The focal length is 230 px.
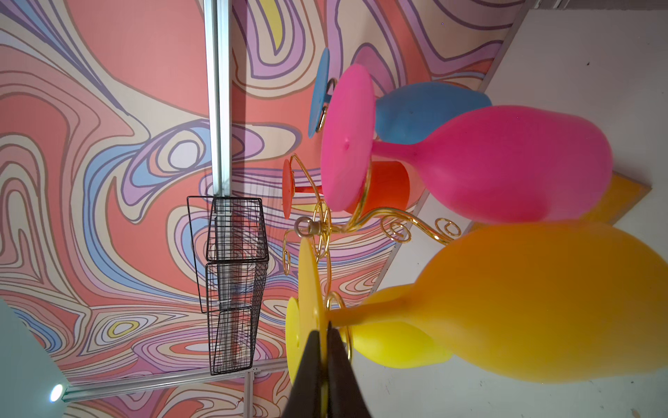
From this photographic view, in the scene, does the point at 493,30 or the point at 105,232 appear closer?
the point at 493,30

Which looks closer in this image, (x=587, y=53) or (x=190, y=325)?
(x=587, y=53)

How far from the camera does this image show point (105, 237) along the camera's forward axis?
505 mm

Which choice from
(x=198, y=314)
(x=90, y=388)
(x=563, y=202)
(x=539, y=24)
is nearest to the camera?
(x=563, y=202)

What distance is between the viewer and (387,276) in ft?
2.237

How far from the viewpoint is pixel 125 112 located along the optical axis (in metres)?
0.373

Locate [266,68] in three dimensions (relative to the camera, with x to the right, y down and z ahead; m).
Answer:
(-0.085, -0.208, 0.371)

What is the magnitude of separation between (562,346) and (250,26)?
43.2 cm

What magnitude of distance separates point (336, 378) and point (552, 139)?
178mm

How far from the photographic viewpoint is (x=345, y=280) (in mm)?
749

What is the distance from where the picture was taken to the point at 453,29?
1.262 ft

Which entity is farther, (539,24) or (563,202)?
(539,24)

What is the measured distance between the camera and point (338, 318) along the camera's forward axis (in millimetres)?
110

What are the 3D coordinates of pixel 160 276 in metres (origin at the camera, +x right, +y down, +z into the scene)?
(-0.409, 0.164, 0.602)

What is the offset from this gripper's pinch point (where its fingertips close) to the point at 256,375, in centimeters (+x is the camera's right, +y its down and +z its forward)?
(-25.1, 57.2, 83.7)

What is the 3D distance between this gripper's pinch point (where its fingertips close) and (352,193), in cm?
6.6

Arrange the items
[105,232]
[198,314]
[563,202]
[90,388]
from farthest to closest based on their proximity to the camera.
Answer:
[90,388]
[198,314]
[105,232]
[563,202]

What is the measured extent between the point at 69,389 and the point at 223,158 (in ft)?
3.255

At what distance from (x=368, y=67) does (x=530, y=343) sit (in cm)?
40.6

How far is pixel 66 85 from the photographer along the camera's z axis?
1.110ft

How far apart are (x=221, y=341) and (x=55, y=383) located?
0.504m

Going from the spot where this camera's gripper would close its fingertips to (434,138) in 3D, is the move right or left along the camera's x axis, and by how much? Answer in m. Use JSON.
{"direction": "right", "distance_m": 0.076}

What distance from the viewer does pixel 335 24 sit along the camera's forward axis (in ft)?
1.158

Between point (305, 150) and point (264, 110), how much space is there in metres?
0.103

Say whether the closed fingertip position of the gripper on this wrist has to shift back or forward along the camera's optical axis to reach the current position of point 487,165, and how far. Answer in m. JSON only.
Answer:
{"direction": "forward", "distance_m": 0.047}

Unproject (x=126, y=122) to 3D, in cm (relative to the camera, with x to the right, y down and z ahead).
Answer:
(-31.5, -13.1, 38.2)

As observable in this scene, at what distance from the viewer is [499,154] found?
140mm
